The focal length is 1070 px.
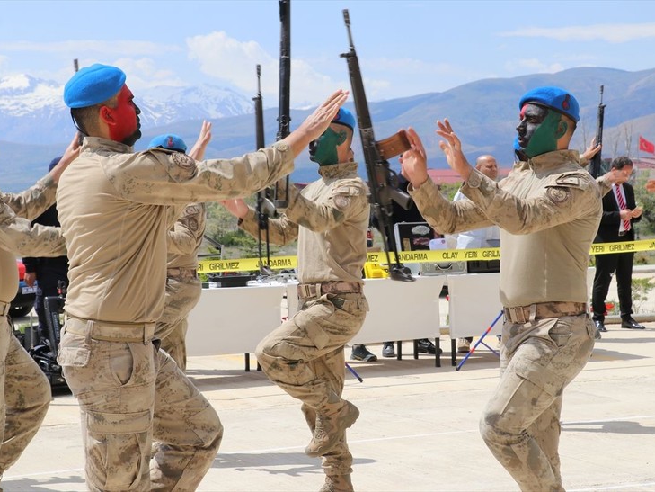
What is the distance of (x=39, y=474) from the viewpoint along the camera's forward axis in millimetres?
7375

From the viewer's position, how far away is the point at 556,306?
5410 millimetres

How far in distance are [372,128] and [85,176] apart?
1863 millimetres

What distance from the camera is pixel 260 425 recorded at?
9018 millimetres

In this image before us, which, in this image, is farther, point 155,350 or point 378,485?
point 378,485

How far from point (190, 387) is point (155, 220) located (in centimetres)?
103

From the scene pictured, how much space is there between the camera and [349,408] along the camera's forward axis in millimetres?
6554

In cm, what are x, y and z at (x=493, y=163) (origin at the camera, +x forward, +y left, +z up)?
(1156, -180, 89)

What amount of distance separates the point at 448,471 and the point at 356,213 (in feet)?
6.48

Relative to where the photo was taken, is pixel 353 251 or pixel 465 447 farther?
pixel 465 447

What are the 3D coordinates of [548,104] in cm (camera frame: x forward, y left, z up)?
(553, -114, 73)

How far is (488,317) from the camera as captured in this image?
40.0ft

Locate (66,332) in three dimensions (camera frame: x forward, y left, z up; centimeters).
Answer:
(477, 116, -38)

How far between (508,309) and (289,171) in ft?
5.05

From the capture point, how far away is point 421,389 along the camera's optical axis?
10645 millimetres

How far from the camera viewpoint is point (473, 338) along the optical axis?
538 inches

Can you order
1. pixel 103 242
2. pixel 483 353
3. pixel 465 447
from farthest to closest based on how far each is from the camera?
pixel 483 353 → pixel 465 447 → pixel 103 242

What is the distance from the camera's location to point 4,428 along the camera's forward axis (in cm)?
596

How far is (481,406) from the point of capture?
31.9 feet

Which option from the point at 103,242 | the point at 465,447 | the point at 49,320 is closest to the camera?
the point at 103,242

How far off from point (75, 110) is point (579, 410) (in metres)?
6.11

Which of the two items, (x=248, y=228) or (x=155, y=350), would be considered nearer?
(x=155, y=350)

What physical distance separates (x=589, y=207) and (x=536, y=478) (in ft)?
4.47
